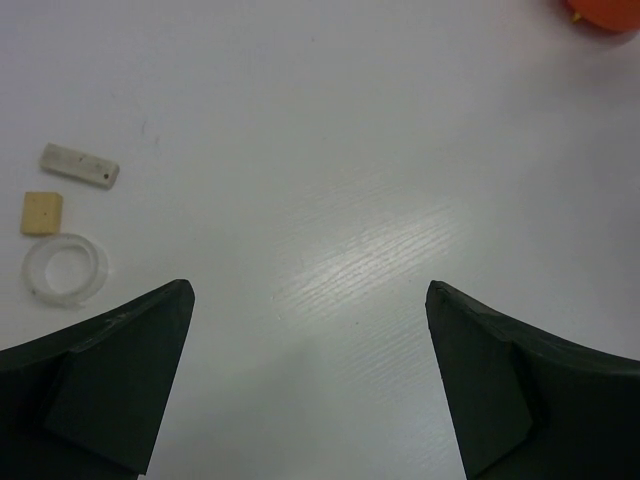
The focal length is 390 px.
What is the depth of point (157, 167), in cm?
32.1
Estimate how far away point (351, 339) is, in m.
0.316
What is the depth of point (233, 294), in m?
0.308
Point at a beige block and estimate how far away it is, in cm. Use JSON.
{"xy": [43, 205], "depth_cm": 28.9}
